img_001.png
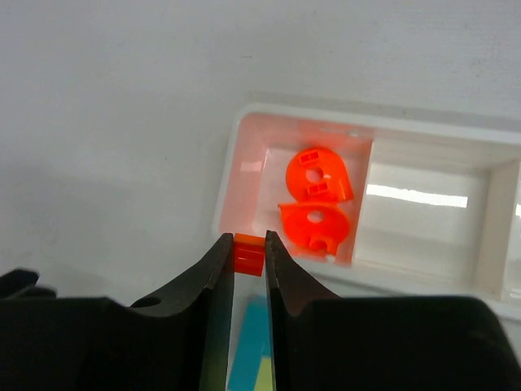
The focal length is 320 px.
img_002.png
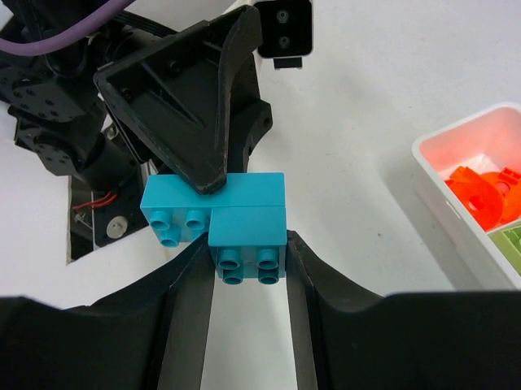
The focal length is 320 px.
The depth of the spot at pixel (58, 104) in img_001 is 32.0cm.
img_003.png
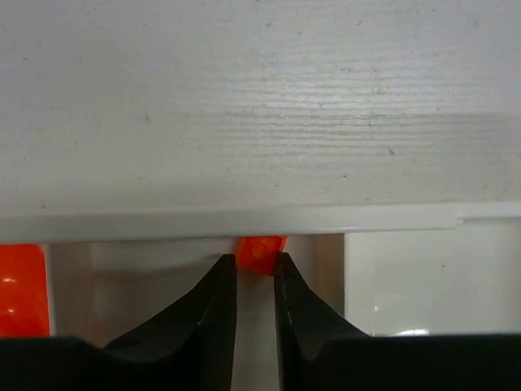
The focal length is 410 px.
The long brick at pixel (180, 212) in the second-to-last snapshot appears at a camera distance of 14.3cm.
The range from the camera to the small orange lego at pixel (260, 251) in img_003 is 15.0cm.
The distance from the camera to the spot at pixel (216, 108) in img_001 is 28.2cm.
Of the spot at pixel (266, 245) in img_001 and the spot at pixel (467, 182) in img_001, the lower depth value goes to the spot at pixel (266, 245) in img_001.
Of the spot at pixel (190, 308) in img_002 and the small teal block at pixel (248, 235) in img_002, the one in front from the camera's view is the spot at pixel (190, 308) in img_002.
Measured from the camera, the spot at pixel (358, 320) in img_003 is 16.5cm away.
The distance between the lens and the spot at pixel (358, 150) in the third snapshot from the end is 23.2cm.
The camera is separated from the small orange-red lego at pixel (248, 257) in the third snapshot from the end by 13.7cm.
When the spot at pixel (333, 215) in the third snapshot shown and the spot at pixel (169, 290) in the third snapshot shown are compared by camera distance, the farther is the spot at pixel (169, 290) in the third snapshot shown.
